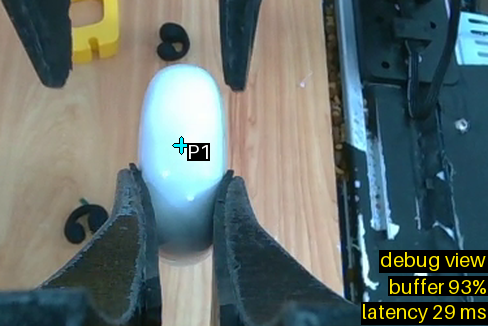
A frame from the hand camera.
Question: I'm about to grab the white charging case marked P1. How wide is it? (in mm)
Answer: Probably around 22 mm.

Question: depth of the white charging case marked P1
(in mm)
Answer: About 138 mm.

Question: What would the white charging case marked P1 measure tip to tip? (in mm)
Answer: Roughly 51 mm at its longest.

